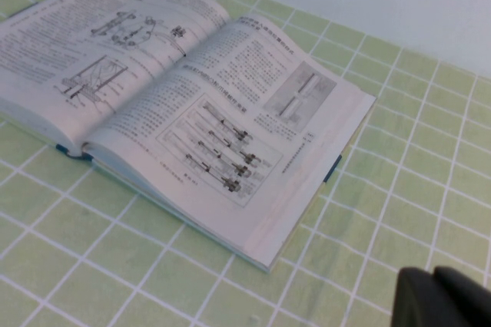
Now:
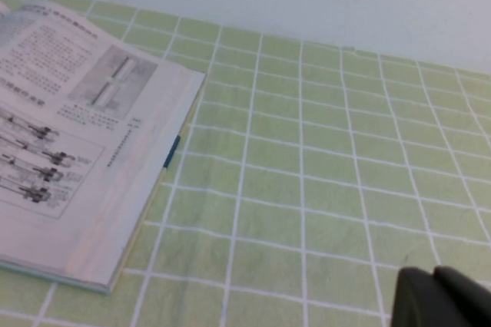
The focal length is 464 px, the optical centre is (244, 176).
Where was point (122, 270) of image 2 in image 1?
[279, 258]
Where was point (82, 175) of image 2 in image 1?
[264, 176]
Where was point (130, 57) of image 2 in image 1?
[315, 73]
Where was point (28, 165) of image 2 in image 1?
[229, 160]
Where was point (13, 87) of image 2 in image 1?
[227, 94]
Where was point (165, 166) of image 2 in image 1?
[325, 181]
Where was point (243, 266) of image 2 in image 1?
[369, 282]
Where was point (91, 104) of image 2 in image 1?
[279, 115]
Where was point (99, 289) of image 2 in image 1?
[262, 268]
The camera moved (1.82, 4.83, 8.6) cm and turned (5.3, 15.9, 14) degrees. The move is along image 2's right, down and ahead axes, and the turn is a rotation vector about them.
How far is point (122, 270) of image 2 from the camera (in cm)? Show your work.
In image 1: (279, 258)
Lens distortion: small
Without the rotation = (279, 258) rotated by (-5.3, -15.9, -14) degrees = (175, 309)
Disparity in x = 175 - 122 = 53 px
Pixels from centre = 175 - 244 = -69 px
Depth = (focal length · move right - pixels from centre · move ahead) / disparity = (464 · 1.82 - (-69) · 8.6) / 53 = (844.48 - (-593.4)) / 53 = 1437.88 / 53 = 27.1 cm
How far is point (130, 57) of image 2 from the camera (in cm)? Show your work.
In image 1: (315, 73)
Lens distortion: small
Without the rotation = (315, 73) rotated by (-5.3, -15.9, -14) degrees = (165, 119)
Disparity in y = 119 - 57 = 62 px
Pixels from centre = 119 - 176 = -57 px
Depth = (focal length · move down - pixels from centre · move ahead) / disparity = (464 · 4.83 - (-57) · 8.6) / 62 = (2241.12 - (-490.2)) / 62 = 2731.32 / 62 = 44.1 cm
